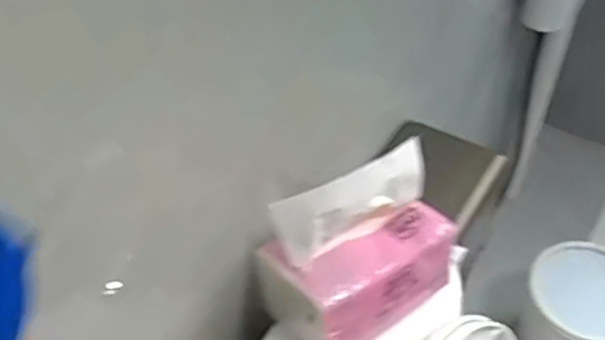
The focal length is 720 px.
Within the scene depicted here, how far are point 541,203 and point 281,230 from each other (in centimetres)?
117.4

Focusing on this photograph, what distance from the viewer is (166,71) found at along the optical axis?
67.4 cm

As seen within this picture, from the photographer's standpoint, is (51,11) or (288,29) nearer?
(51,11)

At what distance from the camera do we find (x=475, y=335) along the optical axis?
58.9 centimetres

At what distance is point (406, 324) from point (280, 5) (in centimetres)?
91.5

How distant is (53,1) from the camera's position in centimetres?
69.4

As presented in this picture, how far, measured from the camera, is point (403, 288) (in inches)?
23.15

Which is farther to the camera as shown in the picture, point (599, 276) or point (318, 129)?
point (318, 129)

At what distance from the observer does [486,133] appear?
136.3 cm

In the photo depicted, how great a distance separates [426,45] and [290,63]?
33.4cm

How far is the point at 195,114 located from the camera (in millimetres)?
671

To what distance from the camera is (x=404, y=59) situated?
133.2 centimetres

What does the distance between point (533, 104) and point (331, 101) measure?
419 millimetres

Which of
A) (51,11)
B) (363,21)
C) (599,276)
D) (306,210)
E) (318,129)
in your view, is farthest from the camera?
(318,129)

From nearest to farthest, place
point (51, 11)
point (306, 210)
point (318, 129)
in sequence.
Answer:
1. point (306, 210)
2. point (51, 11)
3. point (318, 129)

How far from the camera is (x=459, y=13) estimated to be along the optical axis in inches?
46.13

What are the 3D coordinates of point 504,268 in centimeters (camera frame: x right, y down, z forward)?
(46.1, 22.3, 158.8)

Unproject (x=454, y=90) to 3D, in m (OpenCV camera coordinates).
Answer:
(0.283, -0.149, 1.326)

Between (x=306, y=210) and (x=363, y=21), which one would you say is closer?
(x=306, y=210)

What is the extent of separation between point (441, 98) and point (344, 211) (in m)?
0.861

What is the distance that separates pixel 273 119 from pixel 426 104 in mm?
347

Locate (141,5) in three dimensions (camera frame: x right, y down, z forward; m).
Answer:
(-0.140, -0.145, 0.668)

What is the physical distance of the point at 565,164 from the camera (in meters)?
1.607
